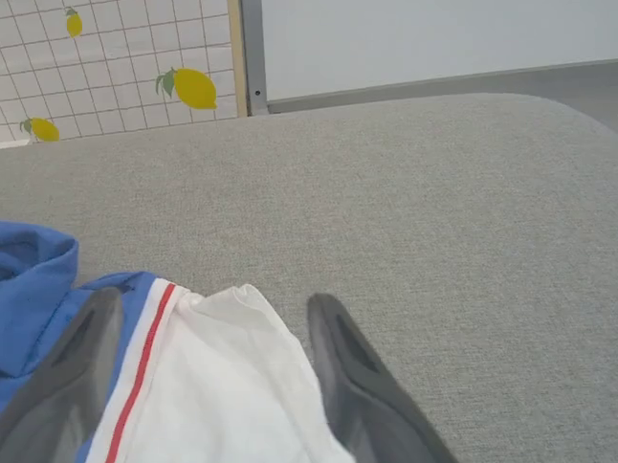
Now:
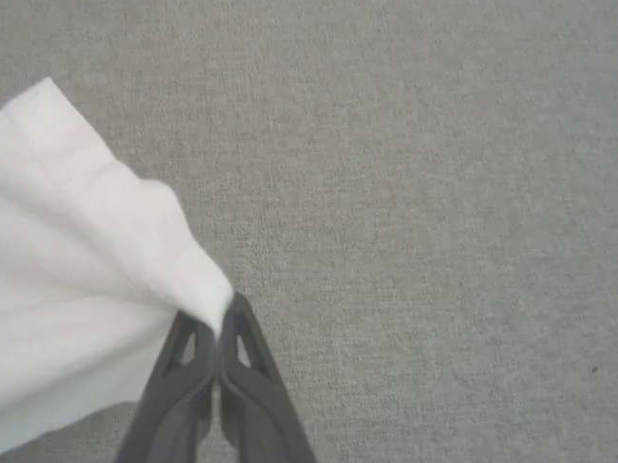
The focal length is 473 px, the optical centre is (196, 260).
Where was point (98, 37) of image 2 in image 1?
[231, 208]
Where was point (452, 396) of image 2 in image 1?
[545, 427]
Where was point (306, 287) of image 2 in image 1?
[412, 354]
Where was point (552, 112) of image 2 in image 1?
[565, 237]
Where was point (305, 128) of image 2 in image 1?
[387, 255]
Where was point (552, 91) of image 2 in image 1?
[561, 225]
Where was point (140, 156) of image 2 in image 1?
[273, 275]
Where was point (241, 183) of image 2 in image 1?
[349, 289]
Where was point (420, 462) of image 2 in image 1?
out of view
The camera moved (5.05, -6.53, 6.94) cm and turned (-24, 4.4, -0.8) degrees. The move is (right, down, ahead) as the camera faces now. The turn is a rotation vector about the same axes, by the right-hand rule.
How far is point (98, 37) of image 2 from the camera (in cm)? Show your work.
In image 1: (231, 208)
Lens distortion: small
With the camera's turn undone = (231, 208) rotated by (24, -4.4, 0.8) degrees = (199, -15)
Disparity in x = 199 - 98 = 101 px
Pixels from centre = 199 - 196 = 3 px
Depth = (focal length · move right - pixels from centre · move ahead) / disparity = (473 · 5.05 - 3 · 6.94) / 101 = (2388.65 - 20.82) / 101 = 2367.83 / 101 = 23.4 cm
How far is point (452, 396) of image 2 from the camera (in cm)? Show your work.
In image 1: (545, 427)
Lens distortion: too large to triangulate
Depth ≈ 16.7 cm
